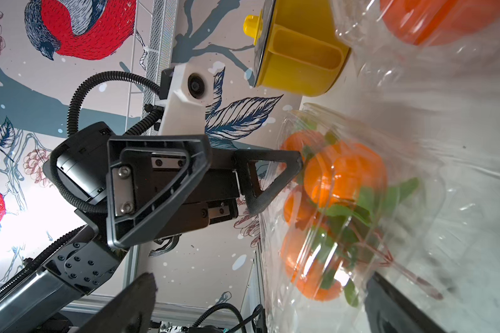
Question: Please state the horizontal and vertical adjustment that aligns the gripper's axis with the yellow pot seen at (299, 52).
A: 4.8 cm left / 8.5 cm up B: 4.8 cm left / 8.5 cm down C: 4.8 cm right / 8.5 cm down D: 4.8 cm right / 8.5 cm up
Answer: D: 4.8 cm right / 8.5 cm up

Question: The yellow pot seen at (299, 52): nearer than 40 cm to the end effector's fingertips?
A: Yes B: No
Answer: A: Yes

